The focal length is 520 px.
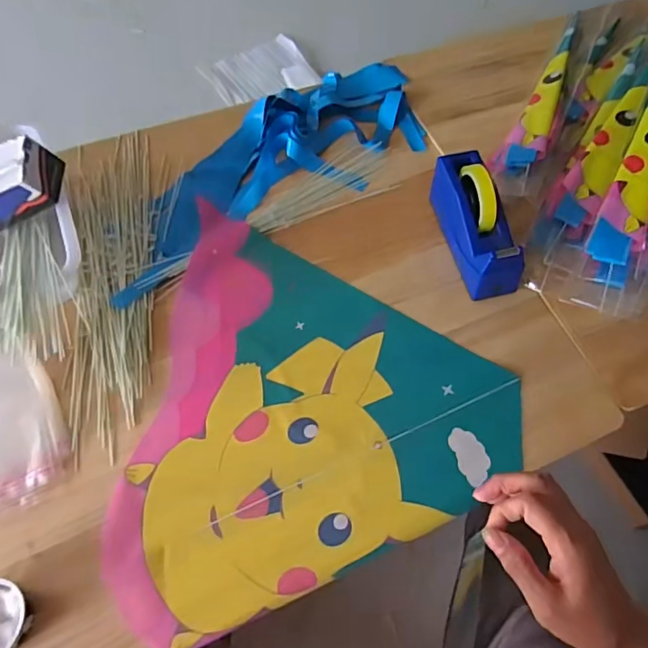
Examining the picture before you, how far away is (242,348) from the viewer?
72.2 cm

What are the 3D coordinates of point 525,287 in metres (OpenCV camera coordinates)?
(0.305, -0.056, 0.749)

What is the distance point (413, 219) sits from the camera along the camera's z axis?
813mm

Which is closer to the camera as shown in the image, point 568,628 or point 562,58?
point 568,628

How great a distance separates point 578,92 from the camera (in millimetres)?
902

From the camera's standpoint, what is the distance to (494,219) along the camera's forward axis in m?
0.677

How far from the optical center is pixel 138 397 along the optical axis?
0.698 m

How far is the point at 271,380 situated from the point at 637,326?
0.497 meters

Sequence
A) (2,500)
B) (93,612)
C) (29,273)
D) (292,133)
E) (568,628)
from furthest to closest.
(292,133) > (29,273) > (2,500) > (93,612) > (568,628)

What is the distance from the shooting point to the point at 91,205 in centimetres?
86.1

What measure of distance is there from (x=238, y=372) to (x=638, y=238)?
58.7 cm

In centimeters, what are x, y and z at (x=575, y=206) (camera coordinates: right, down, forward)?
(39.3, -18.3, 75.9)

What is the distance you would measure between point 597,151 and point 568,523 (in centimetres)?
66.3

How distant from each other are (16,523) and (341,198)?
1.964 feet

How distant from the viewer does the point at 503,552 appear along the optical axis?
0.391 metres

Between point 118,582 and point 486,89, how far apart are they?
0.955m

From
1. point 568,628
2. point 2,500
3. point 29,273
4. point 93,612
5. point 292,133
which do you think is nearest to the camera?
point 568,628

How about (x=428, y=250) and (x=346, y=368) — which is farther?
(x=428, y=250)

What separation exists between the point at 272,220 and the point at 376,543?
48.9cm

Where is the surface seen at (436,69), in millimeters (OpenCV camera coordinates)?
(230, -511, 1002)

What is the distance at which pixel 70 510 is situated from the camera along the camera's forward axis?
0.647 meters

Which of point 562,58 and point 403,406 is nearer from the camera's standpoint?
point 403,406

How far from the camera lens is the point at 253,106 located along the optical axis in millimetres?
954
